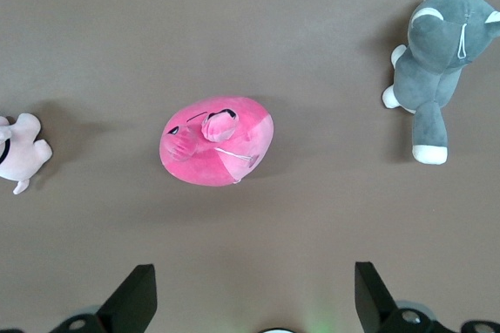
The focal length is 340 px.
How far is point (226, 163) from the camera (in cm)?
50.5
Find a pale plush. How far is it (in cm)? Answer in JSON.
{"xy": [18, 154], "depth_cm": 57.9}
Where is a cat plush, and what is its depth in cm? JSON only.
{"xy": [442, 67], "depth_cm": 49.7}
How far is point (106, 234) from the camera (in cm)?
67.5
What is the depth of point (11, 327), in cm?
71.6
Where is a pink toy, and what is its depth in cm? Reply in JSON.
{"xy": [216, 141], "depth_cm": 45.5}
